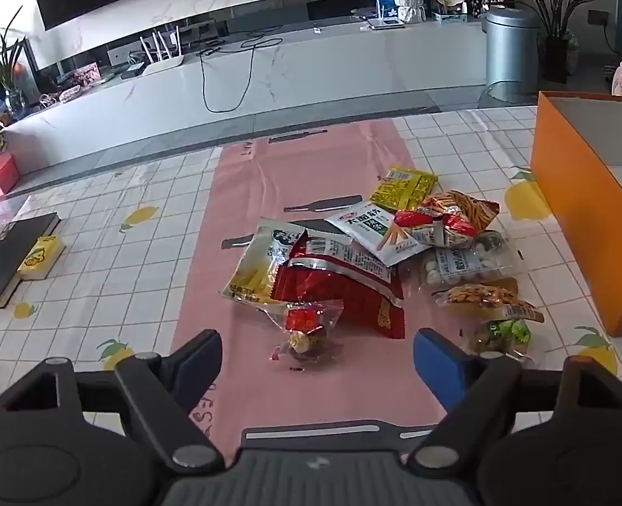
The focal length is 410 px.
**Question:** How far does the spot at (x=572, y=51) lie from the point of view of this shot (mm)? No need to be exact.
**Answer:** 1714 millimetres

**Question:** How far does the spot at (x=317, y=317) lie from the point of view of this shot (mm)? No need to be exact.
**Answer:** 343 millimetres

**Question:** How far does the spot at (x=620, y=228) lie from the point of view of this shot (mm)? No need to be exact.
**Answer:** 290 millimetres

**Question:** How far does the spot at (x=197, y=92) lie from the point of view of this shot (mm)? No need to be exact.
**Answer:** 1765 millimetres

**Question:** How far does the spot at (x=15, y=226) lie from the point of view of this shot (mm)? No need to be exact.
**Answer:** 620 millimetres

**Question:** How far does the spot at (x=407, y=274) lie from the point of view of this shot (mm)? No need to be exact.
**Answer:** 415 millimetres

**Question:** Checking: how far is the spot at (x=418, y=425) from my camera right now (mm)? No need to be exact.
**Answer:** 298 millimetres

